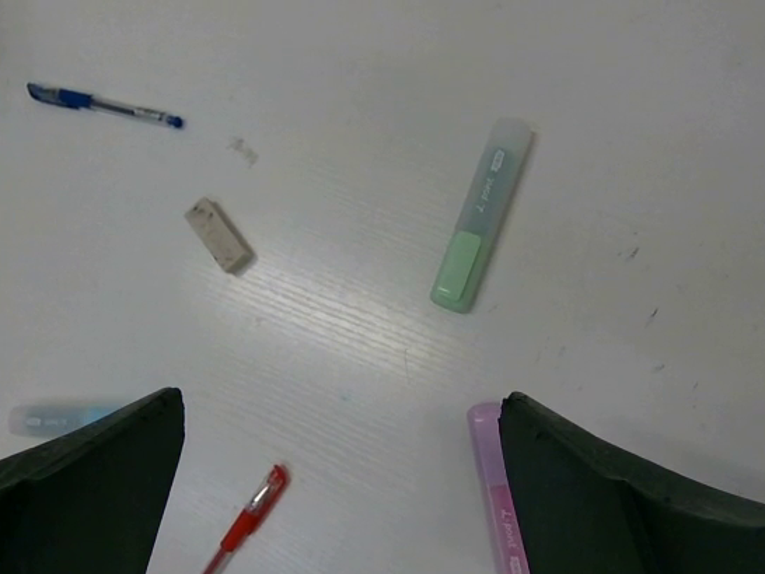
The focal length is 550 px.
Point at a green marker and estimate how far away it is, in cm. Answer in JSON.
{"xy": [479, 213], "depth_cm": 32.1}
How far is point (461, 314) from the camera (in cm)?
33.2
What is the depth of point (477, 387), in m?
0.326
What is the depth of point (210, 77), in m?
0.398
